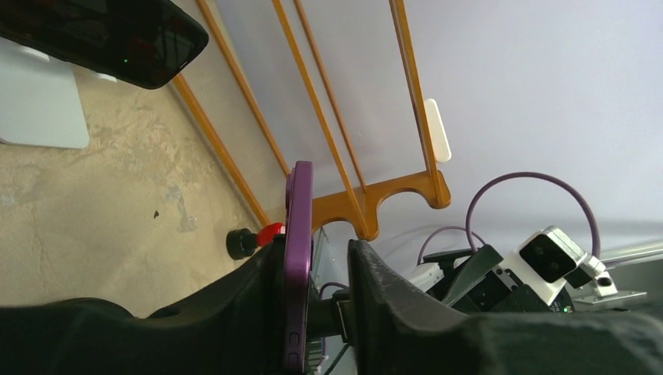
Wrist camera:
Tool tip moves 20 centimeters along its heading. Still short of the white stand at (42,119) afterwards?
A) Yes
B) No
B) No
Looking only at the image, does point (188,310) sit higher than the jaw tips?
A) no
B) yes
A) no
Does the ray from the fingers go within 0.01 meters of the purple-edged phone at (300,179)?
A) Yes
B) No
B) No
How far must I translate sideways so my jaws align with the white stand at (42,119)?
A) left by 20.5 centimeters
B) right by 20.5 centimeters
A) left by 20.5 centimeters
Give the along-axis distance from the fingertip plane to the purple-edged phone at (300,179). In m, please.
0.012 meters
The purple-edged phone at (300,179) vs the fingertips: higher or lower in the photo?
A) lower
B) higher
B) higher
